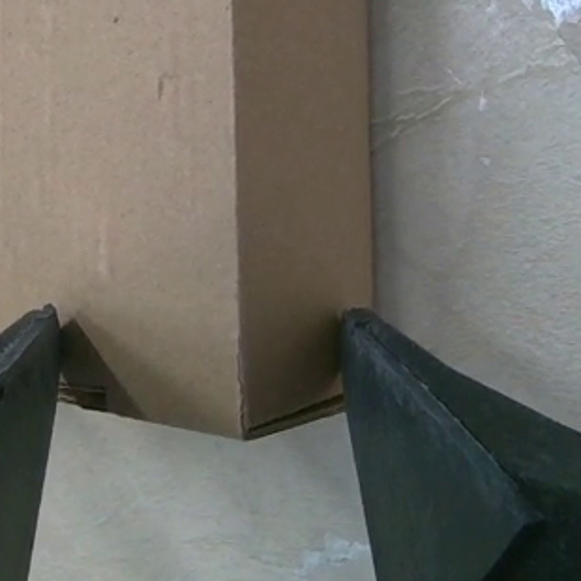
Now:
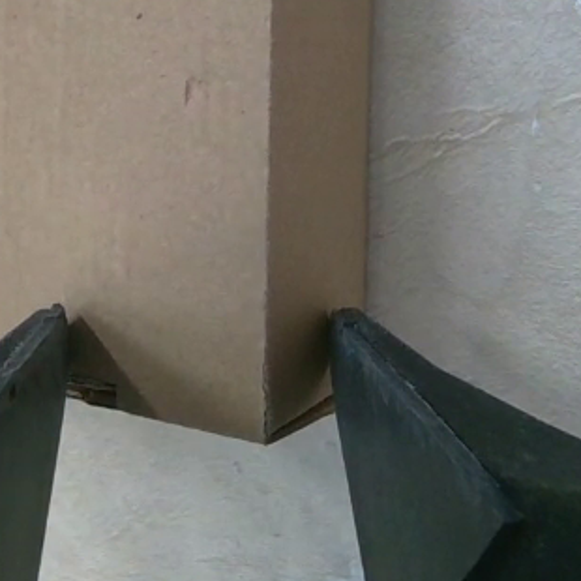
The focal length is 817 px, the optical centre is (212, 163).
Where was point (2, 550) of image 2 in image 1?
on the gripper
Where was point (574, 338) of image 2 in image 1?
[525, 303]
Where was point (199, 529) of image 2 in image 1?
[182, 510]
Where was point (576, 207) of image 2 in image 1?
[522, 177]
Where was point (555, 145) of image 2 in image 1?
[501, 119]
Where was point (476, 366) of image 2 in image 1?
[436, 335]
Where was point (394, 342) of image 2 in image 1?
on the gripper
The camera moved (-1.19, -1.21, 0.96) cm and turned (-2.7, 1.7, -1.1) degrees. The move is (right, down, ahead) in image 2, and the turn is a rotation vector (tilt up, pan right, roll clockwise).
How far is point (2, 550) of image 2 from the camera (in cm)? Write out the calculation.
Same point in image 1: it moves with the camera, so can't triangulate
Depth ≈ 9.7 cm
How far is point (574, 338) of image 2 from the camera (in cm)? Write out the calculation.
Same point in image 1: (525, 303)
Lens distortion: small
Corrected for the turn = (525, 303) rotated by (2.7, -1.7, 1.1) degrees = (493, 268)
Disparity in x = 493 - 574 = -81 px
Pixels from centre = 493 - 212 = 281 px
Depth = (focal length × move right - pixels from centre × move ahead) / disparity = (817 × (-1.19) - 281 × 0.96) / (-81) = (-972.23 - 269.76) / (-81) = -1241.99 / (-81) = 15.3 cm
